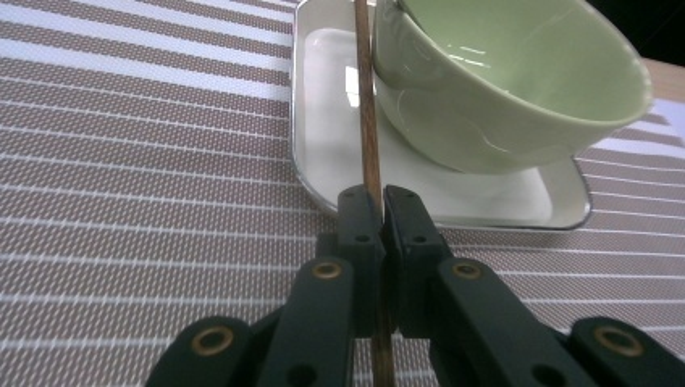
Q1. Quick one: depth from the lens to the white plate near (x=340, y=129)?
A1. 6.9 inches from the camera.

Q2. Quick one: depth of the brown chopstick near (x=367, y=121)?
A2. 5.5 inches from the camera.

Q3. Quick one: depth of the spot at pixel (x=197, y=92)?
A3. 6.5 inches from the camera.

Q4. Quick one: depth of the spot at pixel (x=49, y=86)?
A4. 5.8 inches from the camera.

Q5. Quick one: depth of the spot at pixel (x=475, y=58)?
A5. 7.9 inches from the camera.

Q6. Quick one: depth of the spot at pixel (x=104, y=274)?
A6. 4.5 inches from the camera.

